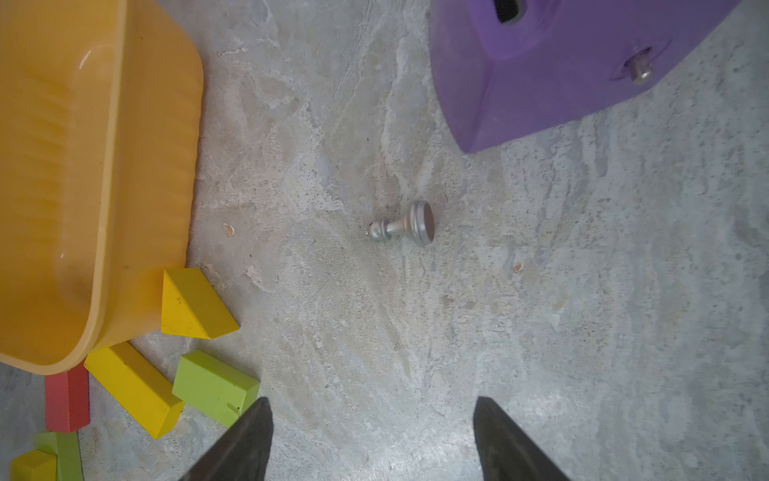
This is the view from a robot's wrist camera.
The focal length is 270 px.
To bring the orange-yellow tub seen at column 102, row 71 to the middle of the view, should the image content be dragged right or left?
right
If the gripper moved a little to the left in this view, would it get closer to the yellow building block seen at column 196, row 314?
yes
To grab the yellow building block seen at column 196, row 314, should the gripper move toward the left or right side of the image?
left
